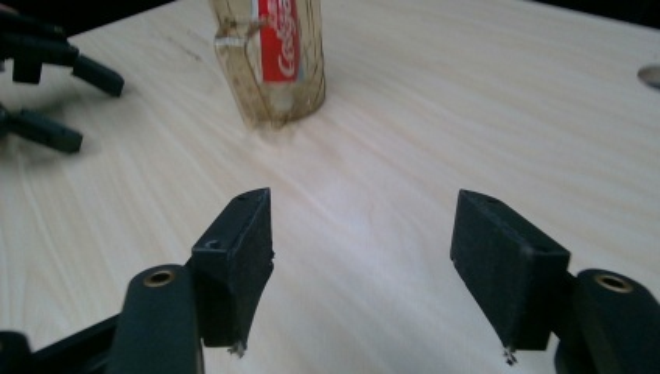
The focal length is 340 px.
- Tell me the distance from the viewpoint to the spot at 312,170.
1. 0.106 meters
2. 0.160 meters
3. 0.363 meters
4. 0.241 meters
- 4
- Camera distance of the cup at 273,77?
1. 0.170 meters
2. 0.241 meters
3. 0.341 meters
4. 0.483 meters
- 2
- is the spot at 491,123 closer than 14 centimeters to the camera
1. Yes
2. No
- 2
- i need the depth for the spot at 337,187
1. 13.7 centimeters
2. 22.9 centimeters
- 2
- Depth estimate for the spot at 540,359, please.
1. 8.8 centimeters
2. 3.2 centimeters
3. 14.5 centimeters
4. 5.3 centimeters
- 3
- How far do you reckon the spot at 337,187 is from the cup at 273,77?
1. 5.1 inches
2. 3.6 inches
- 2
